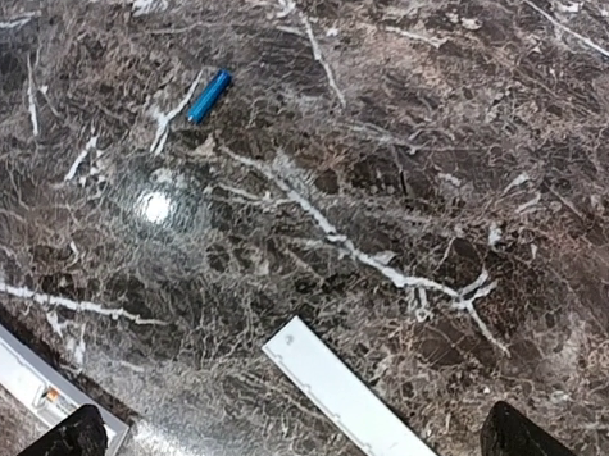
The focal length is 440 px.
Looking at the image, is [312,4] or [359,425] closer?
[359,425]

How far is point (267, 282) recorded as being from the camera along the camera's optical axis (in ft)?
0.89

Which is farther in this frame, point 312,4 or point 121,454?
point 312,4

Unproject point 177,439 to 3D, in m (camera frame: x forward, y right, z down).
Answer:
(0.253, -0.081, 0.137)

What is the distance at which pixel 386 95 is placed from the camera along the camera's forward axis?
11.41 inches

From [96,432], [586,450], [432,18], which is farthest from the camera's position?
[432,18]

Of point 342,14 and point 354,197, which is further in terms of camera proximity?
point 342,14

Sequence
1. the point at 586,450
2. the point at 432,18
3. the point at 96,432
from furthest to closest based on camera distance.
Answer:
the point at 432,18, the point at 586,450, the point at 96,432

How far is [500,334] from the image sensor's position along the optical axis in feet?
0.84

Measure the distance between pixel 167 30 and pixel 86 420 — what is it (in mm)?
306

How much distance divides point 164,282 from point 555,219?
265 millimetres

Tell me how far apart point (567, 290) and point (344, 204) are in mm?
164

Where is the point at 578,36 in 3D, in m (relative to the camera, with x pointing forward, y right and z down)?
(0.293, 0.230, -0.157)

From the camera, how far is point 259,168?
0.932 feet

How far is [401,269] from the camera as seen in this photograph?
0.27 meters

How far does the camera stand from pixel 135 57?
1.005 ft

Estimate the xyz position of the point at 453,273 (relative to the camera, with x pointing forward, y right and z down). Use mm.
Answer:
(265, 94, 29)

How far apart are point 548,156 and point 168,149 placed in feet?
0.88

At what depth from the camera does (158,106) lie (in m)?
0.30

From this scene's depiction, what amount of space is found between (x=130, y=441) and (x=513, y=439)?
255 millimetres

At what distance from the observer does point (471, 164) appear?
0.28 m

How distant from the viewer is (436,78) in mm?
290

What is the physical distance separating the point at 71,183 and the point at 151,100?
86 mm
